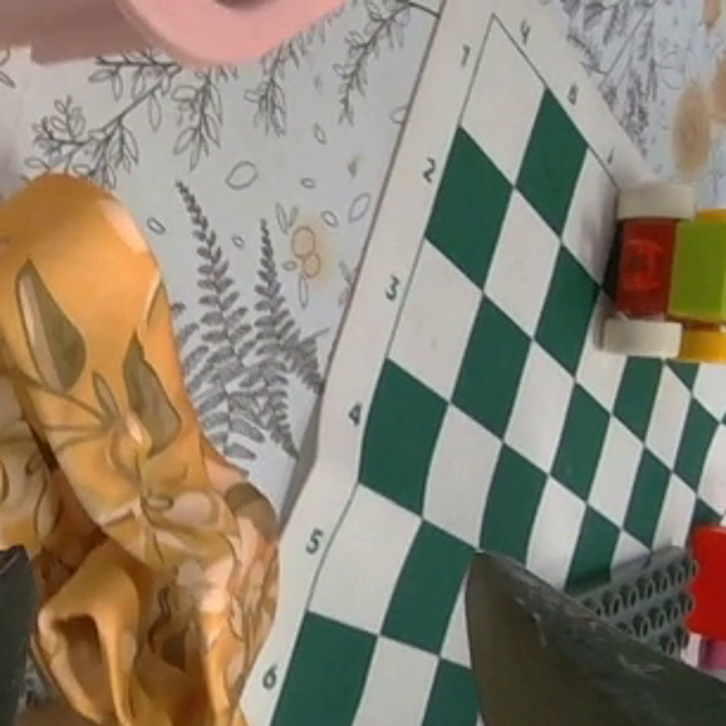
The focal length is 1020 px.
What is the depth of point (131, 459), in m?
0.189
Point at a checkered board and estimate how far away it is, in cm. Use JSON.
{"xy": [537, 449], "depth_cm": 36.0}
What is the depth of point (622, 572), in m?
0.417
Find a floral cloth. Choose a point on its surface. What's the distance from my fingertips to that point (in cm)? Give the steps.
Where the fingertips would meet: at (243, 576), depth: about 14.9 cm
Floral cloth: at (27, 319), depth: about 16.3 cm
Ahead = object depth - fingertip depth = 16.3 - 14.9 = 1.4 cm
Right of the fingertips: about -3.5 cm
Down from the fingertips: about -3.9 cm
Straight-line distance = sqrt(ahead^2 + right^2 + down^2) = sqrt(1.4^2 + (-3.5)^2 + (-3.9)^2) = 5.4 cm
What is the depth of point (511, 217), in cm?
32.8
